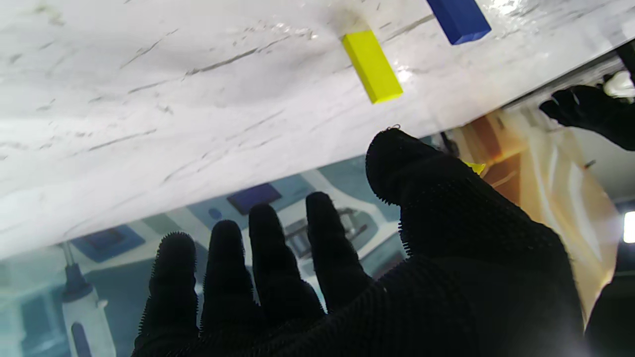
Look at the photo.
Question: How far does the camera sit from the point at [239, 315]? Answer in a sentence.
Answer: The camera is 107 millimeters from the point at [239, 315].

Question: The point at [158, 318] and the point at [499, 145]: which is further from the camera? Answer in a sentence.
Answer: The point at [499, 145] sits farther back.

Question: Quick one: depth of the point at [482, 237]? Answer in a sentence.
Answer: I'd estimate 57 millimeters.

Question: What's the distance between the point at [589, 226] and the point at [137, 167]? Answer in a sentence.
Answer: I get 2361 millimeters.

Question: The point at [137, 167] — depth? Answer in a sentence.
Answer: The depth is 213 millimeters.

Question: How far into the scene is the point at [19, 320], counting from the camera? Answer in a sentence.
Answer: That's 387 millimeters.

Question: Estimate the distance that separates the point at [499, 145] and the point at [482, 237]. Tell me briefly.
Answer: Close to 1638 millimeters.

